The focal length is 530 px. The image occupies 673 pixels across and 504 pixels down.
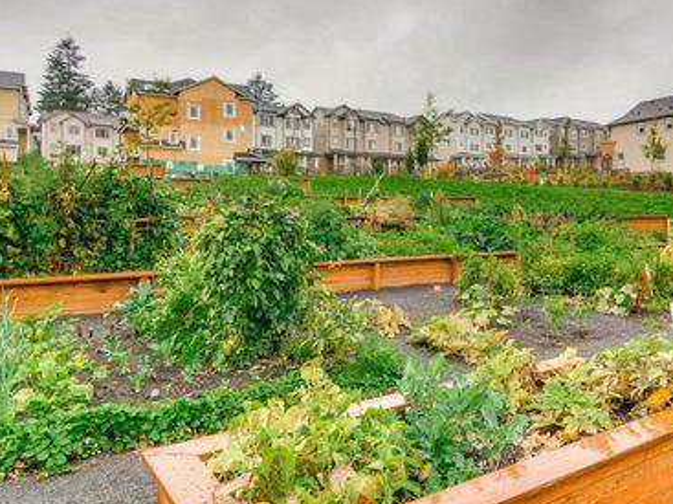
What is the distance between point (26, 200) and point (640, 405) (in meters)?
6.79

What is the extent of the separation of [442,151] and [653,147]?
2988 cm

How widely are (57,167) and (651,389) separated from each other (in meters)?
7.05

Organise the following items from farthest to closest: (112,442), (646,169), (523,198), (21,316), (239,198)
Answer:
(646,169) → (523,198) → (21,316) → (239,198) → (112,442)

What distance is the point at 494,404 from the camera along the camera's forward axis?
2367mm

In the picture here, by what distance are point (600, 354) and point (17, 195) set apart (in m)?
6.60

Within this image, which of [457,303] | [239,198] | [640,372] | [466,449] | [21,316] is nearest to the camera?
[466,449]

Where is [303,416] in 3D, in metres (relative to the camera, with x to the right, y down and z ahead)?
(-0.11, 0.62, 2.10)

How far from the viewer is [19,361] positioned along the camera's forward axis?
423 cm

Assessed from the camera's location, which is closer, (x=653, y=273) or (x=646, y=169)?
(x=653, y=273)

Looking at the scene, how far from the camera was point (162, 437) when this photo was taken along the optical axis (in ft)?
11.9

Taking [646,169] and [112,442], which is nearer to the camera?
[112,442]

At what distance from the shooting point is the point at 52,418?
358cm

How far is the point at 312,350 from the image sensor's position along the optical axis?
14.8 ft

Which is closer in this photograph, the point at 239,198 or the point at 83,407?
the point at 83,407

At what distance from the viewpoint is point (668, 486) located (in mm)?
2445

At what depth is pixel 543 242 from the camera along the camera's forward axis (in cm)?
901

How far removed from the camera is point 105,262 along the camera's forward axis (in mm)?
7196

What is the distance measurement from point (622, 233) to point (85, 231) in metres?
9.64

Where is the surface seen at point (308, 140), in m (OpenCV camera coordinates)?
(-2.70, -12.02, 56.66)

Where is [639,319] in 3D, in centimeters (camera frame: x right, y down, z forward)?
(408, 92, 680)

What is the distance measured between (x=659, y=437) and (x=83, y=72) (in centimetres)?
7290

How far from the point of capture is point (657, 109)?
39832 millimetres
